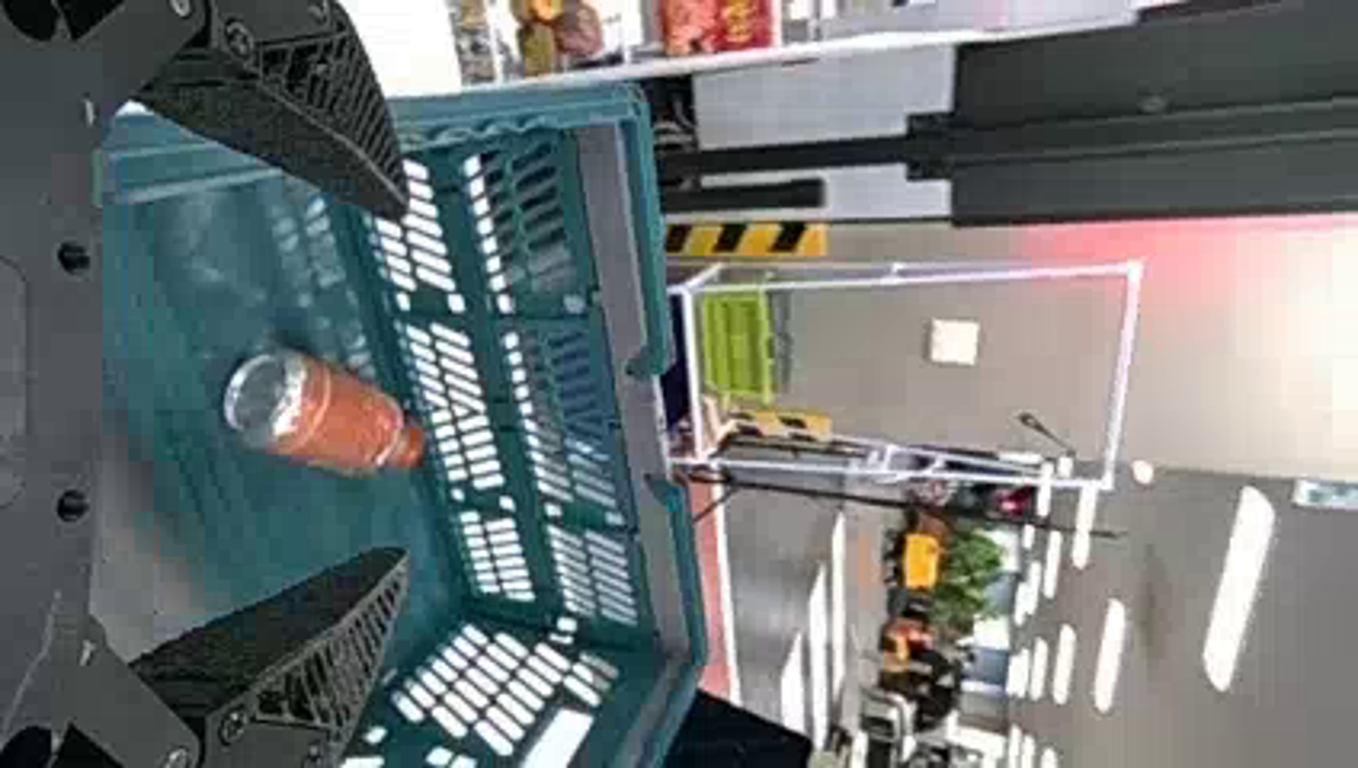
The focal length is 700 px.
(1) What does the bottle measure across (cm)? Format: JSON
Solution: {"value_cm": 6.4}
(2) Please, the length of the bottle (cm)? Format: JSON
Solution: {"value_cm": 13.9}
(3) How far does the bottle lie from the point of view of this shot (cm)? Format: JSON
Solution: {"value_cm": 42.5}
(4) In this picture, how far from the camera is the basket (cm)? Format: JSON
Solution: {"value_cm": 46.5}
